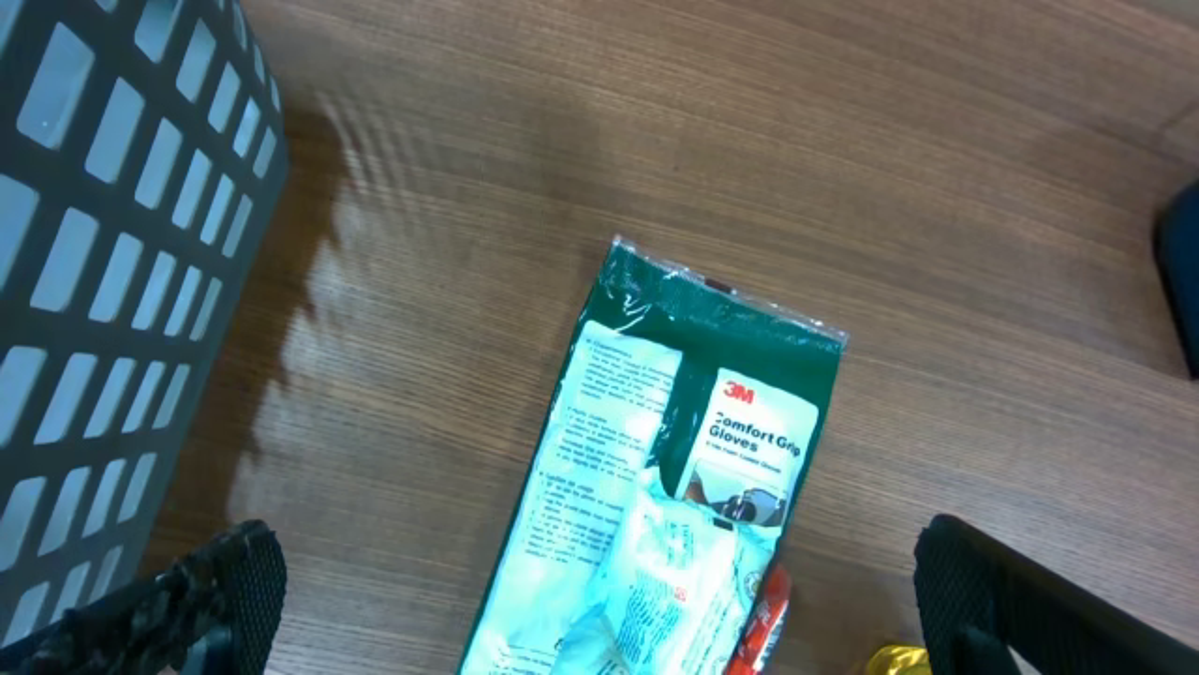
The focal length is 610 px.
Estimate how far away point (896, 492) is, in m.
0.326
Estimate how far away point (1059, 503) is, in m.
0.338
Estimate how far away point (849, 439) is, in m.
0.326
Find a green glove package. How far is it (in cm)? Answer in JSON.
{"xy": [688, 409], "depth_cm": 30.0}
